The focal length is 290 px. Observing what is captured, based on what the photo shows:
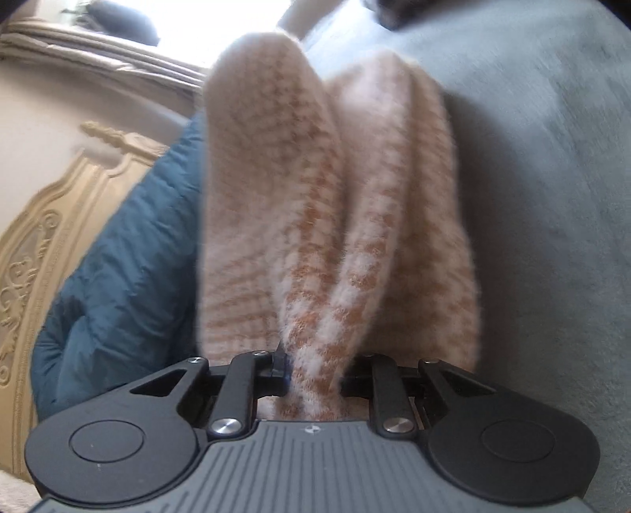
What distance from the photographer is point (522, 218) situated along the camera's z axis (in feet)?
0.334

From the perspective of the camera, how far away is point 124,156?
1.192m

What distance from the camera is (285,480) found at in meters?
0.041

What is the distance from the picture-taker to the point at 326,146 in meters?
0.115

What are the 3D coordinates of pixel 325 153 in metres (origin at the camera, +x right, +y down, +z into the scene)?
(0.005, -0.048, 0.115)

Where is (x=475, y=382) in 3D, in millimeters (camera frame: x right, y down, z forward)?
(45, 31, 70)

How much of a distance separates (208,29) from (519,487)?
7.850ft

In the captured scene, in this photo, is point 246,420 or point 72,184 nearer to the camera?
point 246,420

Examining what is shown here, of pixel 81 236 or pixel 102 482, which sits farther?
pixel 81 236

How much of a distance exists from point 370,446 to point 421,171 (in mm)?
100

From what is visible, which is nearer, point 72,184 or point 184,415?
point 184,415

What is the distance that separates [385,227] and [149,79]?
1.743 meters

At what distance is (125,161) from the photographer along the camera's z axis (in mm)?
1187

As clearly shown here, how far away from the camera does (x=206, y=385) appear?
80mm

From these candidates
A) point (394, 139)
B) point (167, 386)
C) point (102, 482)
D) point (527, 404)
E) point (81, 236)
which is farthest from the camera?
point (81, 236)

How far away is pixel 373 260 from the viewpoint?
97 mm

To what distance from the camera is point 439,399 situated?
65 mm

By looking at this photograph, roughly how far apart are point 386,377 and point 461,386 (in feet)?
0.073

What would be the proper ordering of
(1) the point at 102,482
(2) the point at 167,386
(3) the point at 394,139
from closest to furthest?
(1) the point at 102,482, (2) the point at 167,386, (3) the point at 394,139

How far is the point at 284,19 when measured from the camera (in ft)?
3.653

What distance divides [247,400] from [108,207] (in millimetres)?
1408

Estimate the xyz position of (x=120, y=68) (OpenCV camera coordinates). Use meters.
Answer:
(-1.049, -1.111, 1.071)

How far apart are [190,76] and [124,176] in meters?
0.666
